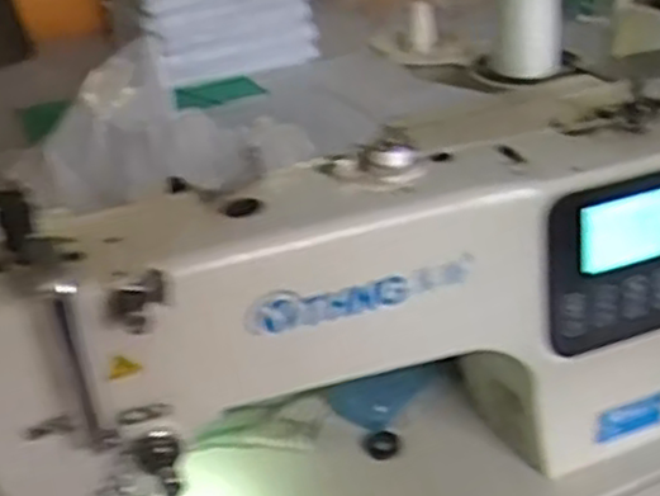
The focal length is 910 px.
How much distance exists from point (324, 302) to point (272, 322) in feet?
0.09

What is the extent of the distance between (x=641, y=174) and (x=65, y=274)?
0.31 metres

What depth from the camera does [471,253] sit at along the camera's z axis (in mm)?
480

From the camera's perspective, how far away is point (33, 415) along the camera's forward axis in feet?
1.43

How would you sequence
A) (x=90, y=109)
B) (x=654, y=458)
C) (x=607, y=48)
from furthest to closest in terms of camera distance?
1. (x=90, y=109)
2. (x=607, y=48)
3. (x=654, y=458)

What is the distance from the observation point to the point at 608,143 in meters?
0.51

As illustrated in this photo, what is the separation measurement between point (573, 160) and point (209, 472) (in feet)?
1.03

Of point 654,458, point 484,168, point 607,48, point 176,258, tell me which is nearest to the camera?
point 176,258

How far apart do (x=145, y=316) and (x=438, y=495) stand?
26.7 cm

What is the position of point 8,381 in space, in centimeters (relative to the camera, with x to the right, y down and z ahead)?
(-14.5, 6.0, 42.3)

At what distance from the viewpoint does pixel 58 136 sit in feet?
6.79

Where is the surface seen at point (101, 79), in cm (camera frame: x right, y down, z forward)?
(-53.5, -39.7, 221.2)

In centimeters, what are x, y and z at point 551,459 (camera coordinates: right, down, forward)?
(14.7, 14.0, 58.7)

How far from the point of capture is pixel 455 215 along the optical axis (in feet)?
1.54

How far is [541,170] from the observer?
19.14 inches

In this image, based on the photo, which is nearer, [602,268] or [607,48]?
[602,268]

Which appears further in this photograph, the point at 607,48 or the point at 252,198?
the point at 607,48

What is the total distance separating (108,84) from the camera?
2.18 meters

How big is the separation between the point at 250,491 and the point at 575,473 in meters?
0.22

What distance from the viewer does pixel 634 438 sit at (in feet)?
2.00

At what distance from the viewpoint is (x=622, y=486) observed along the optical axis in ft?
1.92

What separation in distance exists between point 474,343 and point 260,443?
192 mm
